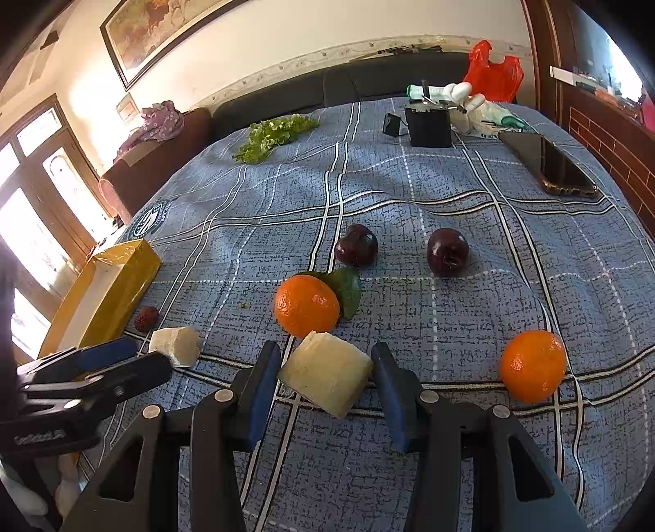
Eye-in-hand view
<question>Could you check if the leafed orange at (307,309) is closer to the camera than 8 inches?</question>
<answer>yes</answer>
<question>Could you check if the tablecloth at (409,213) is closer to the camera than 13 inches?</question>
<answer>yes</answer>
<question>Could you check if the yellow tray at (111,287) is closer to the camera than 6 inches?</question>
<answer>no</answer>
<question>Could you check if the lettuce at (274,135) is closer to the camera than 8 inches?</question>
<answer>no</answer>
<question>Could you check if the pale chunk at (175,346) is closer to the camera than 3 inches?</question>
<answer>no</answer>
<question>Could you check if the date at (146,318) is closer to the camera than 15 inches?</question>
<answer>yes</answer>
